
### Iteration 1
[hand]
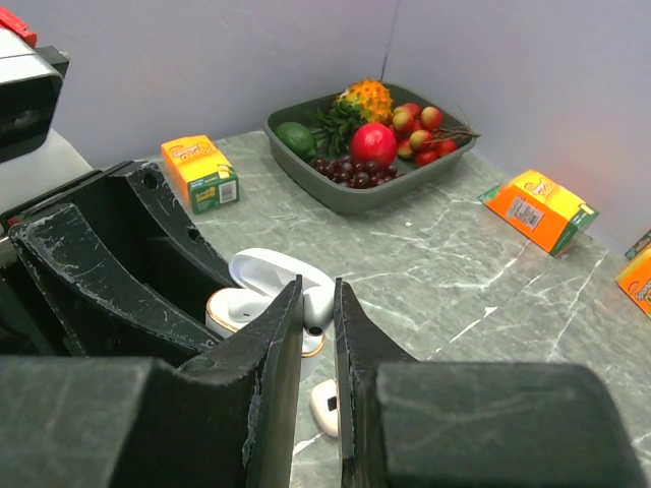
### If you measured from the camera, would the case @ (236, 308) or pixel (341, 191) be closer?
the case @ (236, 308)

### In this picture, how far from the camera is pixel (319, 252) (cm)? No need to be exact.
56 centimetres

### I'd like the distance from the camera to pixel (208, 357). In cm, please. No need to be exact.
8 centimetres

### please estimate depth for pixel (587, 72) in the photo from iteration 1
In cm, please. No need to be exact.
59 centimetres

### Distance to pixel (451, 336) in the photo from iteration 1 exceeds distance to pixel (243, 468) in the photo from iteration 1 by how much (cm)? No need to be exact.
43 centimetres


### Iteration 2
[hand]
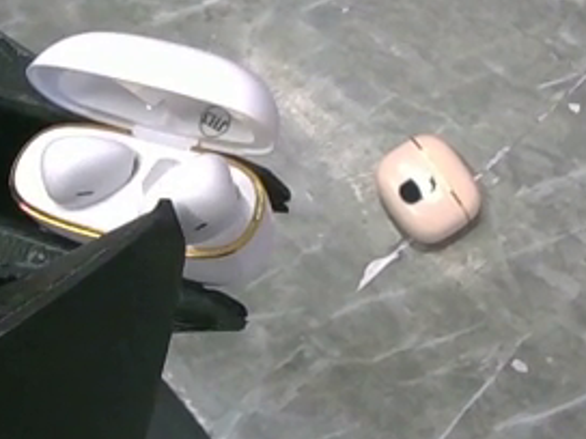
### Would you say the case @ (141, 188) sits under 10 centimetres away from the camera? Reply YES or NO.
NO


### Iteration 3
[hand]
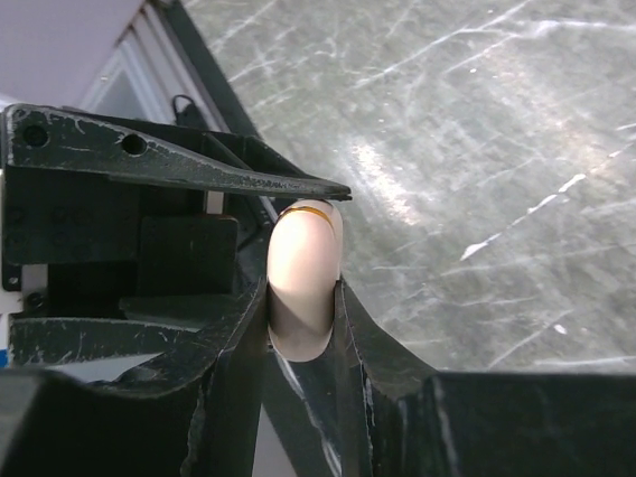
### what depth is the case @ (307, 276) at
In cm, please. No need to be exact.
14 centimetres


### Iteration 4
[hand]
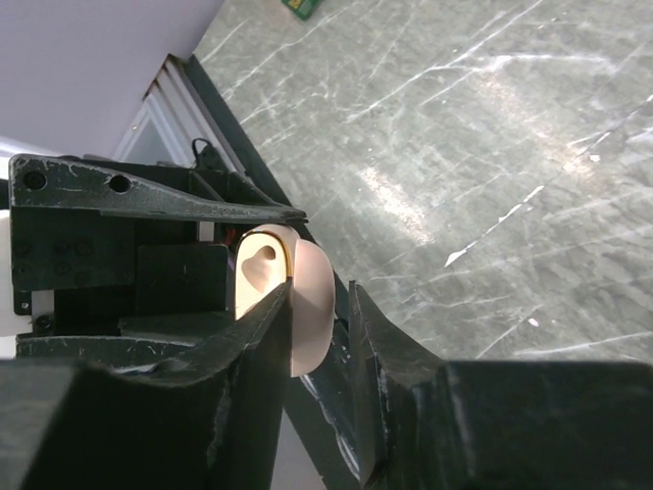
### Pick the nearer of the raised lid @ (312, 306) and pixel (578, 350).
the raised lid @ (312, 306)


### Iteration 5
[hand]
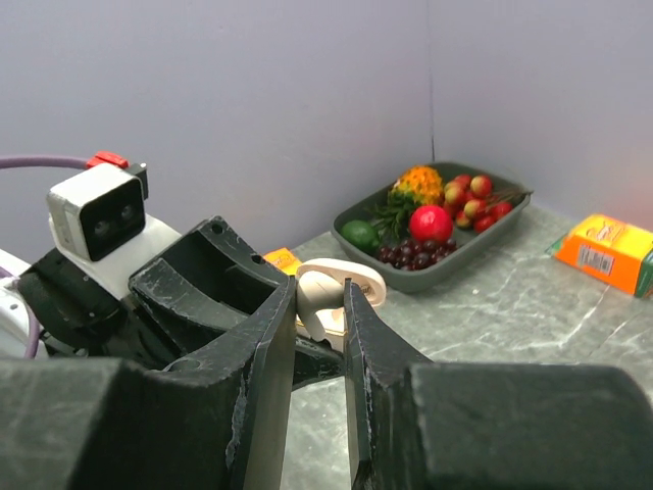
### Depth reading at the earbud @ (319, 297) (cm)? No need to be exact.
14 centimetres

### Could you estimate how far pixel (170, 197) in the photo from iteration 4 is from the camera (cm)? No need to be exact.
17 centimetres

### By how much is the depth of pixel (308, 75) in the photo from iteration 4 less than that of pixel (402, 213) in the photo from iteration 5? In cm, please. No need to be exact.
28 centimetres


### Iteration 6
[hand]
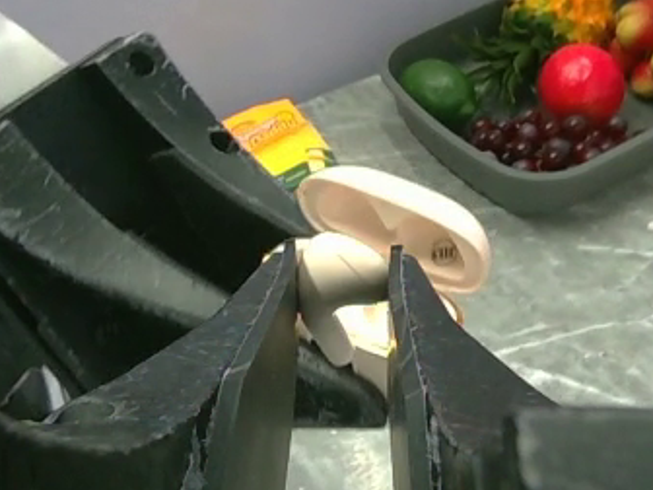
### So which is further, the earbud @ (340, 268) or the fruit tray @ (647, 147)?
the fruit tray

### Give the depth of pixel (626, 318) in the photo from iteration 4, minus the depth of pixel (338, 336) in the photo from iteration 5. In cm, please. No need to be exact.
10 centimetres

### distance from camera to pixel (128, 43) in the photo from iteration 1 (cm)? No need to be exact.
56 centimetres

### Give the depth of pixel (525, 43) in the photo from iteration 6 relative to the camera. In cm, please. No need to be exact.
72 centimetres

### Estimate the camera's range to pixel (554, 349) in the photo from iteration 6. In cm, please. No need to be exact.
56 centimetres

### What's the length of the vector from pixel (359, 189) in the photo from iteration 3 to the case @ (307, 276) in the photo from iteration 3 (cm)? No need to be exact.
30 centimetres

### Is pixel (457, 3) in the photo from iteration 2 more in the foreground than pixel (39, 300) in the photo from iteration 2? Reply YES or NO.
NO

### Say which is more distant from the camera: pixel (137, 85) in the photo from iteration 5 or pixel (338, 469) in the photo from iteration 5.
pixel (137, 85) in the photo from iteration 5

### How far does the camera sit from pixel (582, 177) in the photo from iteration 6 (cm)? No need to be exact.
59 centimetres

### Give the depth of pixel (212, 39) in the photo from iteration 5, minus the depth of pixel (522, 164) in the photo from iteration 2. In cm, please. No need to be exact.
18 centimetres

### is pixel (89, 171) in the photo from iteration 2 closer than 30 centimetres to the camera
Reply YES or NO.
YES

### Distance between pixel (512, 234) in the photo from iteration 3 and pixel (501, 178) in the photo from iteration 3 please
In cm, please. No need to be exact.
5 centimetres

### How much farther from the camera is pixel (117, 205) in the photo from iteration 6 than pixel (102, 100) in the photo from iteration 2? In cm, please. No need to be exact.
5 centimetres

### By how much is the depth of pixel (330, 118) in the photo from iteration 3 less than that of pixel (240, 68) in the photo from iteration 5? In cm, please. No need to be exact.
22 centimetres

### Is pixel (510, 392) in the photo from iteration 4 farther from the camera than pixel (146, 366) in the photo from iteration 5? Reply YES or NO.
NO

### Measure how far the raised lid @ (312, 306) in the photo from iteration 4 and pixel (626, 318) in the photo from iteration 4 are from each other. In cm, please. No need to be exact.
28 centimetres

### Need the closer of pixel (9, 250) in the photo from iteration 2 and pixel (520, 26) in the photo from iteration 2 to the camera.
pixel (9, 250) in the photo from iteration 2

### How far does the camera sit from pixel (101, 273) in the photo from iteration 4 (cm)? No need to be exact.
20 centimetres

